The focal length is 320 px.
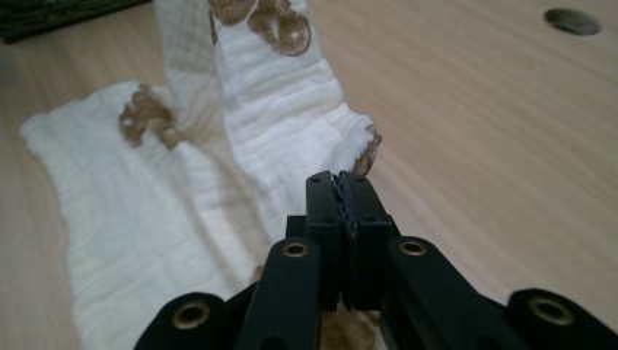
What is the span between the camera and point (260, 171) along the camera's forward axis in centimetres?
13.6

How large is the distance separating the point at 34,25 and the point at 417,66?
1.115 ft

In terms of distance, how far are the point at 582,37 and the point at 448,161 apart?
0.713 ft

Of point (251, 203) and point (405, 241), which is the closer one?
point (405, 241)

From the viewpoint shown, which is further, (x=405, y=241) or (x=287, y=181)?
(x=287, y=181)

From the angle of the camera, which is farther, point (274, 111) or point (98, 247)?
point (98, 247)

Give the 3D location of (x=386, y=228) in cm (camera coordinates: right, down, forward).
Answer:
(1.8, 1.2, 7.3)

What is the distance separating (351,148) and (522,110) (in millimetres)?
182

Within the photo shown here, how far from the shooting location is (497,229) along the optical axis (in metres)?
0.180

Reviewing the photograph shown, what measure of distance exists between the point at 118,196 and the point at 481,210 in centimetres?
21.7

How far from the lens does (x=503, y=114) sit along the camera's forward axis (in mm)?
232

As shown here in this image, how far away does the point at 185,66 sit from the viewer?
0.174 metres

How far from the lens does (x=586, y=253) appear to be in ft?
0.568

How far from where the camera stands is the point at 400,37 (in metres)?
0.287

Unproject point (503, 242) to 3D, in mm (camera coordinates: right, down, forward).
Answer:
(109, 37, 175)

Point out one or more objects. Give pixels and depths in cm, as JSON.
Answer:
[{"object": "cloth", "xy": [263, 94], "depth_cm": 14.5}]

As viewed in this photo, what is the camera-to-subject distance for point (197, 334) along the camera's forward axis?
52 millimetres

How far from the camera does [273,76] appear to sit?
143 mm
